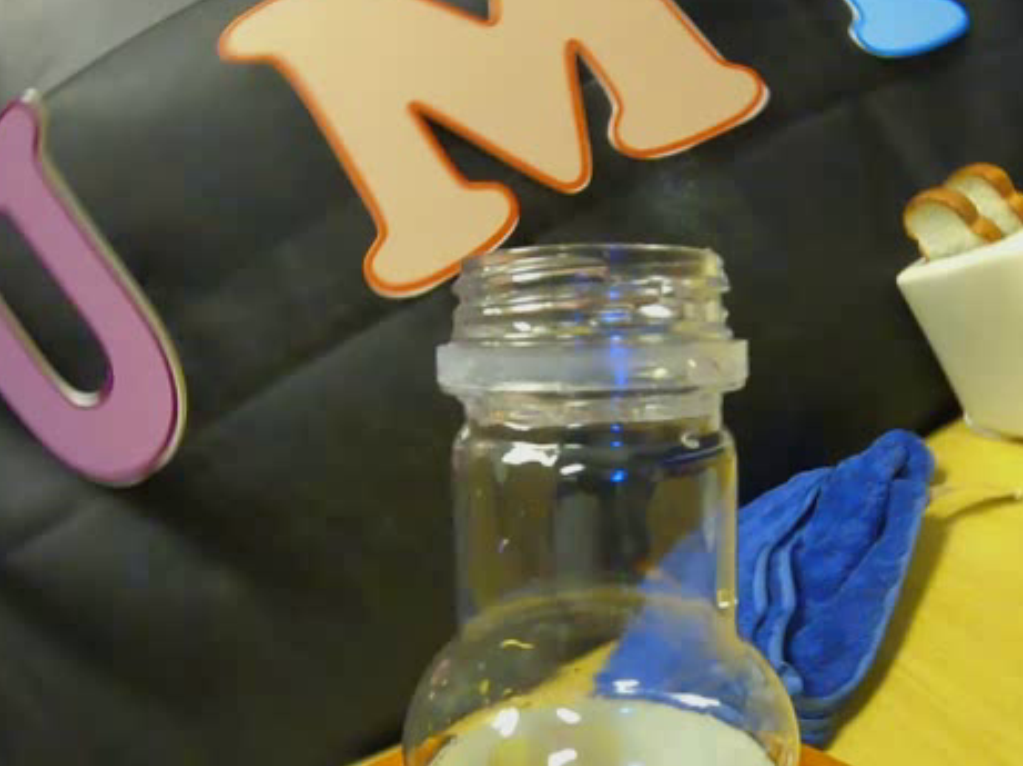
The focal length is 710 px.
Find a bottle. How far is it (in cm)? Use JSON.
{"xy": [595, 724], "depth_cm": 8.8}
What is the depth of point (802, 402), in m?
0.508
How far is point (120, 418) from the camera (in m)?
0.415
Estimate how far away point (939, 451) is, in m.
0.528
